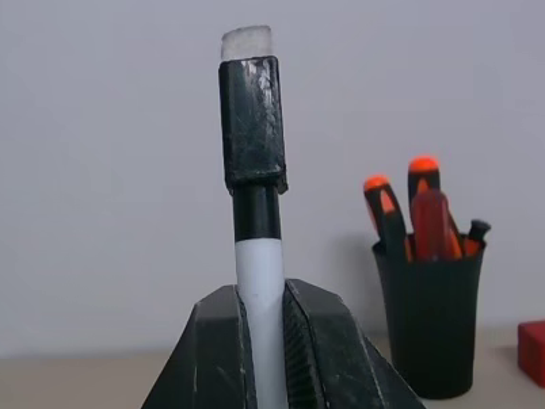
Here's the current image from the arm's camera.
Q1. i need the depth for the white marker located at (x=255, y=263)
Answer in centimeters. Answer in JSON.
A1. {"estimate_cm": 9.7}

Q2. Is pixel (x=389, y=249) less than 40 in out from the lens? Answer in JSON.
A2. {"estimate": true}

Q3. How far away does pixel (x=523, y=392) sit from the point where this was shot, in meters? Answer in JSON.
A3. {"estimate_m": 0.427}

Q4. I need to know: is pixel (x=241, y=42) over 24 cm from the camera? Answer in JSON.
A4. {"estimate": false}

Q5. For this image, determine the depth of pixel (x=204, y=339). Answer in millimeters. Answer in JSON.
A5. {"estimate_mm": 74}

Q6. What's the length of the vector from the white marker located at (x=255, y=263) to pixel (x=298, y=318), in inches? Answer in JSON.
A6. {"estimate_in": 0.8}

